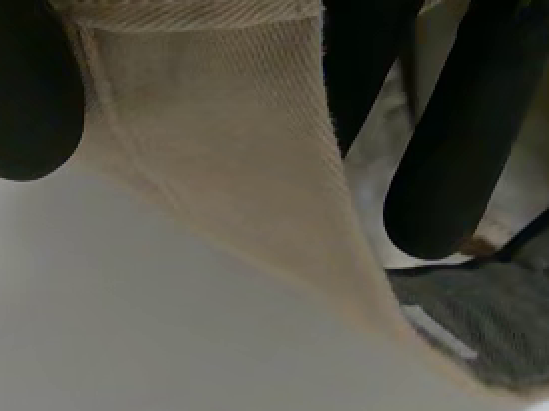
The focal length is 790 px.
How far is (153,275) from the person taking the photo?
0.192 m

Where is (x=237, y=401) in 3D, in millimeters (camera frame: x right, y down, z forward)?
(-9, 47, 188)

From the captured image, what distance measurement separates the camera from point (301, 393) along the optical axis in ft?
0.642

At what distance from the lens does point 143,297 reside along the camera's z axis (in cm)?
18.8

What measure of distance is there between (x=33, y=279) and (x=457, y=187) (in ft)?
0.317

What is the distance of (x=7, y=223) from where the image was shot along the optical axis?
0.180 m

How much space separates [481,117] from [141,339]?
9.3 centimetres

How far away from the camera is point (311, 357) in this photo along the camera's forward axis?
0.660ft

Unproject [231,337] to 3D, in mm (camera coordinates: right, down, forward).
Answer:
(-11, 33, 194)

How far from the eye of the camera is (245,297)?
200 millimetres

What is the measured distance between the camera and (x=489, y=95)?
0.135 meters

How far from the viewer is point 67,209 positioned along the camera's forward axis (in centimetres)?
18.8

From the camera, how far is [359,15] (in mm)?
145

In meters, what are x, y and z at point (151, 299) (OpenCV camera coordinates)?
(-0.030, 0.023, 0.189)

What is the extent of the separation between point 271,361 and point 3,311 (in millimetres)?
66
